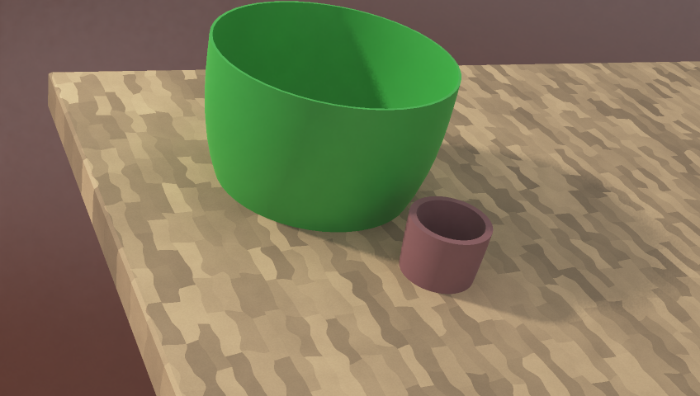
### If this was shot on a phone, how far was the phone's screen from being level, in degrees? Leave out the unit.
59

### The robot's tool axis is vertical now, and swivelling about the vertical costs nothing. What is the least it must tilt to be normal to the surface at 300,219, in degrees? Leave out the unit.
71

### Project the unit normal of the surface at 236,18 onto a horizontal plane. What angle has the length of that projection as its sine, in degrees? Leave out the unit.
90

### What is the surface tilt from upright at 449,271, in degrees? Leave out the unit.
3

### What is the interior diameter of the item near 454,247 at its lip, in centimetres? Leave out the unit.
4

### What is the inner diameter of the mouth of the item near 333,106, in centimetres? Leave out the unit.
15

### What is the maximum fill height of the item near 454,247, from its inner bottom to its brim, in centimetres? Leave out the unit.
3

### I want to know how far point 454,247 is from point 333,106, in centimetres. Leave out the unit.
10

